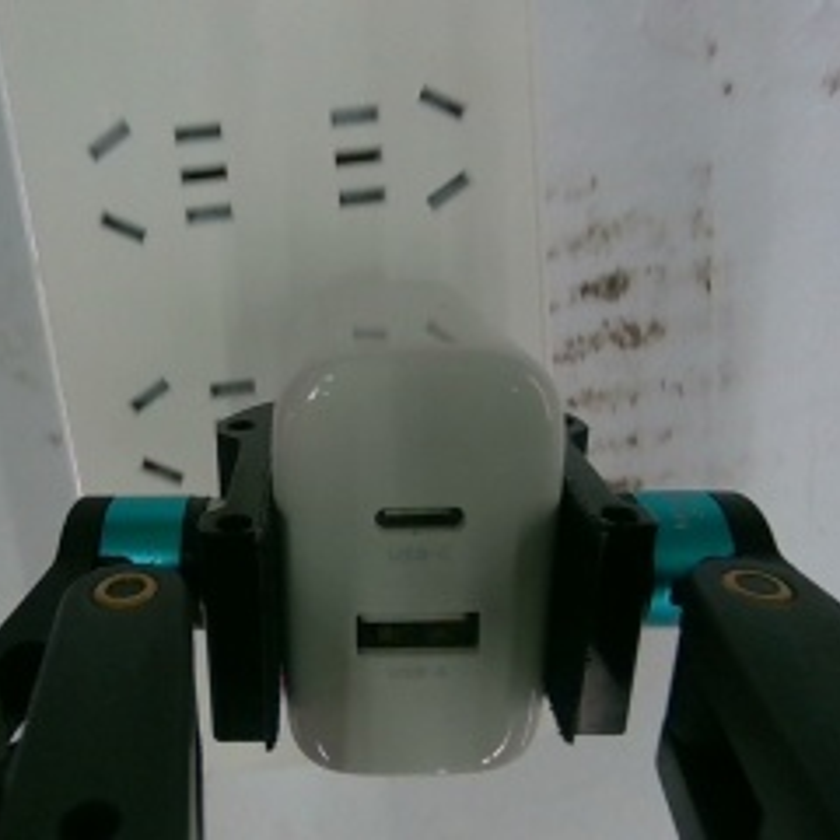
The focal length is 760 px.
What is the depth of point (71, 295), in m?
0.127
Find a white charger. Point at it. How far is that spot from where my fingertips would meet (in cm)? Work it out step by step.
Where the fingertips would meet: pixel (374, 463), depth: about 11.2 cm
White charger: pixel (421, 418), depth: about 8.2 cm
Ahead = object depth - fingertip depth = 8.2 - 11.2 = -3.0 cm
Right of the fingertips: about 0.3 cm
Down from the fingertips: about -0.7 cm
Straight-line distance = sqrt(ahead^2 + right^2 + down^2) = sqrt((-3.0)^2 + 0.3^2 + (-0.7)^2) = 3.1 cm
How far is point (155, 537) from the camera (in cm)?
8.4
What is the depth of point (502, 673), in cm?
8.9
